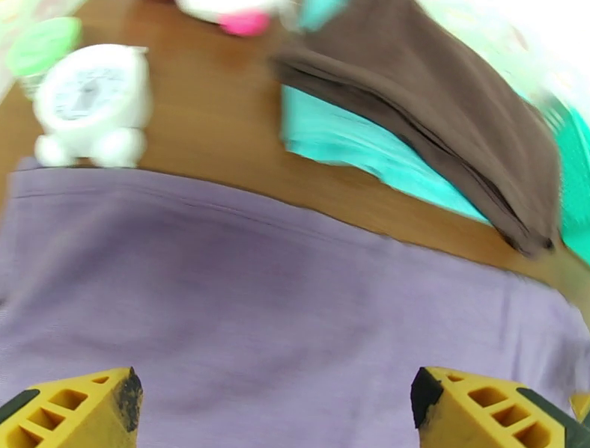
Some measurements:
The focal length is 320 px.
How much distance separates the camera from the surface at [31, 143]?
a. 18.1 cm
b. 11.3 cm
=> a. 18.1 cm
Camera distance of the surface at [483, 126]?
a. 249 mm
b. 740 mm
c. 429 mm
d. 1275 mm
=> a. 249 mm
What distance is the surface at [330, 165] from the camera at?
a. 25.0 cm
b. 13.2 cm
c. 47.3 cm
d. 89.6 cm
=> a. 25.0 cm
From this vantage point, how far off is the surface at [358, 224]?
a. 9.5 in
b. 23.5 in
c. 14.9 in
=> a. 9.5 in
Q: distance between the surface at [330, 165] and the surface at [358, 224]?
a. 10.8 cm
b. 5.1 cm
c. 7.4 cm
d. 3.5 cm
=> b. 5.1 cm
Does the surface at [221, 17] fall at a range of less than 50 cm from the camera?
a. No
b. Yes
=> b. Yes
